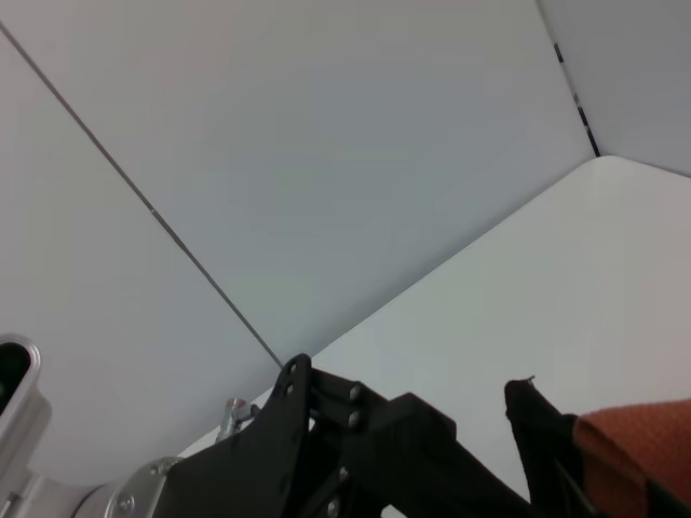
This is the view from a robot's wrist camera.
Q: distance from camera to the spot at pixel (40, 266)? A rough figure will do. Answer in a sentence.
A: In this image, the depth of the spot at pixel (40, 266) is roughly 55 centimetres.
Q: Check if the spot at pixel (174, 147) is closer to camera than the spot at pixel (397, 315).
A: yes
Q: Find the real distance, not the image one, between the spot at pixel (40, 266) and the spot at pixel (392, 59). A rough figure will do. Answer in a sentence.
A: Measured in 3D, the distance from the spot at pixel (40, 266) to the spot at pixel (392, 59) is 35 centimetres.
